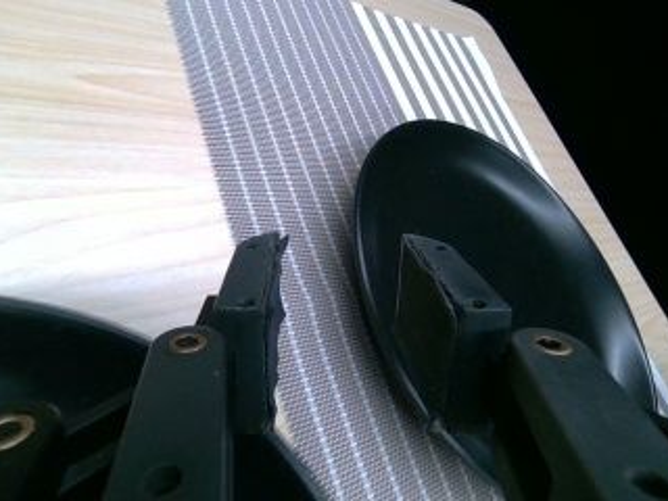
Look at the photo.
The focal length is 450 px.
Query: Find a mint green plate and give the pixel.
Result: I can't tell, because I don't see any mint green plate.
Query: Can the camera see the mat plate right now? Reply YES or NO.
Result: YES
